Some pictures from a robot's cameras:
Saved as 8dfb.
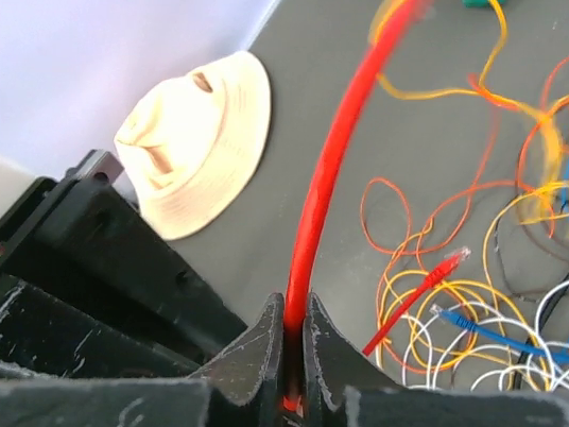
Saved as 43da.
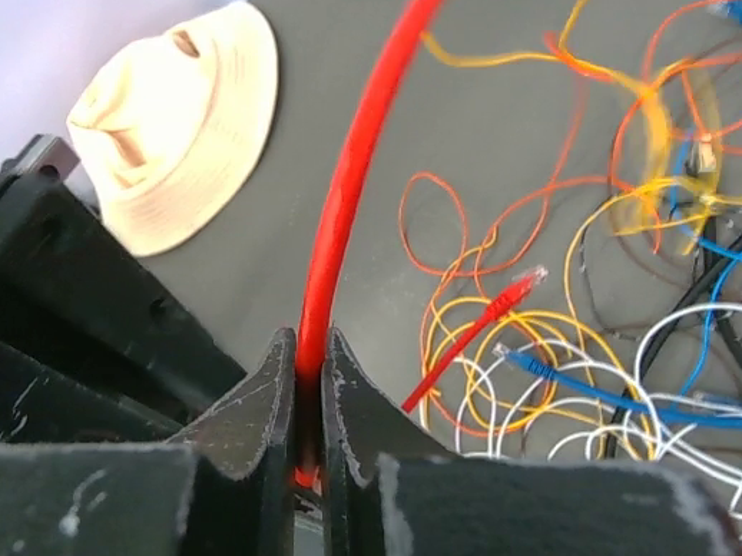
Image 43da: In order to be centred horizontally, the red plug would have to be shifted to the left.
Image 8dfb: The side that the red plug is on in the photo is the right.
